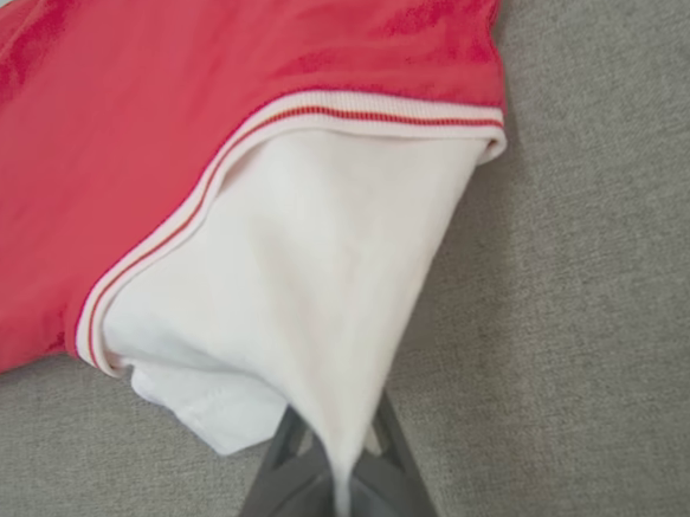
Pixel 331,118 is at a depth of 14.1 cm.
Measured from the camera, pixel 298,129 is 14.1 cm away.
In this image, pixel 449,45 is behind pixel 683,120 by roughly 3.0 cm.
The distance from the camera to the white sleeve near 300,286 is 11.9 cm.
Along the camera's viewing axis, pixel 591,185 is 13.9 cm out.
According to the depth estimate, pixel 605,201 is 13.6 cm from the camera.
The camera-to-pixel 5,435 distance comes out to 22.5 cm.
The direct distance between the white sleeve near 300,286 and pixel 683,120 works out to 9.6 cm.
